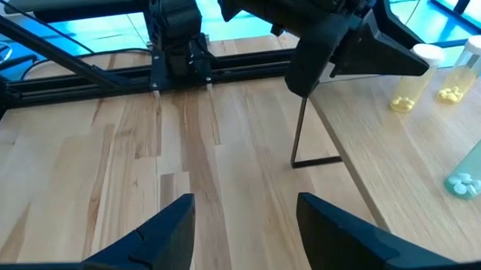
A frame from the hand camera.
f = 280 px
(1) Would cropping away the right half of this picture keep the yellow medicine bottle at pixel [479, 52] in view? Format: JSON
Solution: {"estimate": "no"}
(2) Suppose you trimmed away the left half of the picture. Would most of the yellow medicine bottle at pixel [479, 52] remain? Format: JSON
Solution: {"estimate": "yes"}
